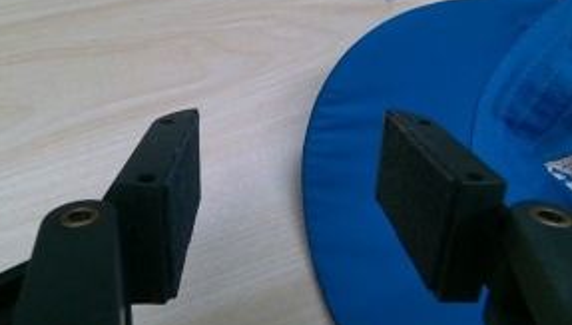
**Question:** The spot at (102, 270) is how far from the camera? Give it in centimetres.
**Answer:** 6.1 centimeters.

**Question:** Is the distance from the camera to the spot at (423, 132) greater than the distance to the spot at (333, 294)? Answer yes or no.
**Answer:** No.

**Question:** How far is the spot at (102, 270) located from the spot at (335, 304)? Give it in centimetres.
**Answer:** 10.4 centimeters.

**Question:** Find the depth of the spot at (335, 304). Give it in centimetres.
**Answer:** 14.9 centimeters.

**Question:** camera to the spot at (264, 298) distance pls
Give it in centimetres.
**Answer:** 15.0 centimeters.

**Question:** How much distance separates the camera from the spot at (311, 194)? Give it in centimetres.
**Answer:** 16.0 centimeters.

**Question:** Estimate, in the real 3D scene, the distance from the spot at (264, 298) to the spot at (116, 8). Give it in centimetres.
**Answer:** 15.4 centimeters.

